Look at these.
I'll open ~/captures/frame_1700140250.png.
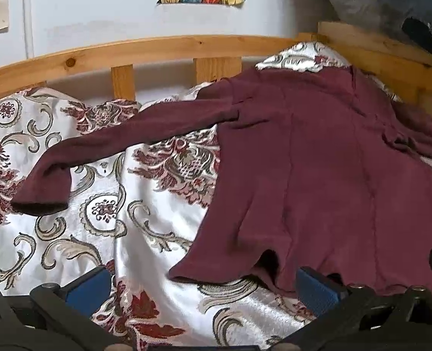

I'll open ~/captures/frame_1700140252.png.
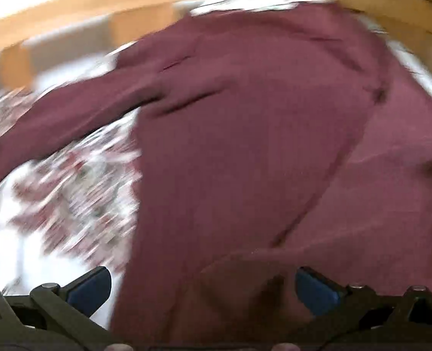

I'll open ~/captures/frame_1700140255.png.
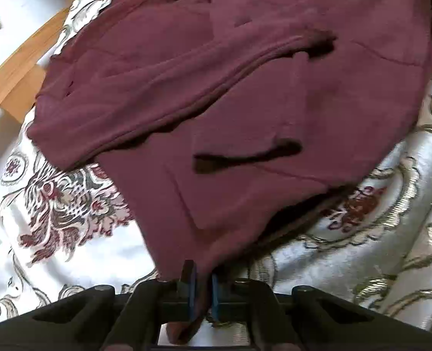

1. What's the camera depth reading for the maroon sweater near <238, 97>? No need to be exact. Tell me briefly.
Looks like 0.23 m.
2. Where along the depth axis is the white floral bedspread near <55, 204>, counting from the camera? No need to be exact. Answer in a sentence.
It's about 0.28 m away.
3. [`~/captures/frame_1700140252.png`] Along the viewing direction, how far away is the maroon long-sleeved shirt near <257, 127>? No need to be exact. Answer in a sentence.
The camera is 0.28 m from the maroon long-sleeved shirt near <257, 127>.
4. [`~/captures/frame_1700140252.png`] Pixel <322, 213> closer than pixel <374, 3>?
Yes.
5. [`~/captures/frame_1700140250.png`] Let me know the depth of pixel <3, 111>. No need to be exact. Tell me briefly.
Somewhere near 0.40 m.
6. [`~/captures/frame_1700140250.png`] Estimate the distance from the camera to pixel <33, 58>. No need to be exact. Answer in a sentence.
Pixel <33, 58> sits about 0.47 m away.
